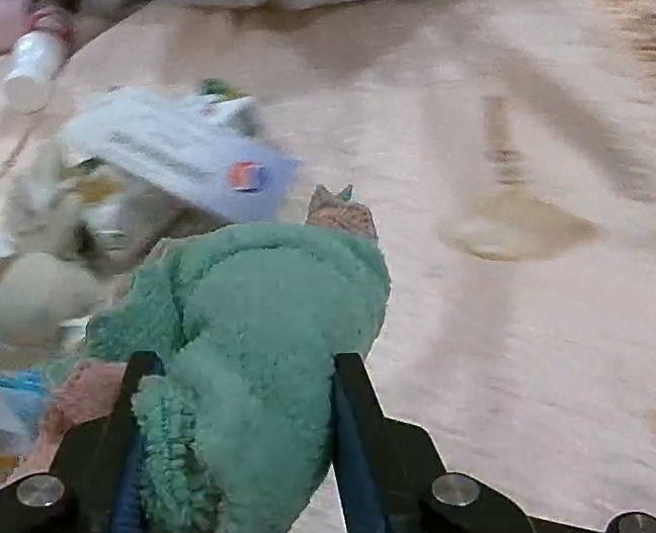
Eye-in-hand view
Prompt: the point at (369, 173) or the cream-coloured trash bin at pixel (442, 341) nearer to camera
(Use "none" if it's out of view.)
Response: none

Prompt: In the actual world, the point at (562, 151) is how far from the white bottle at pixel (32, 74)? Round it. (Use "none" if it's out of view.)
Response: about 41 cm

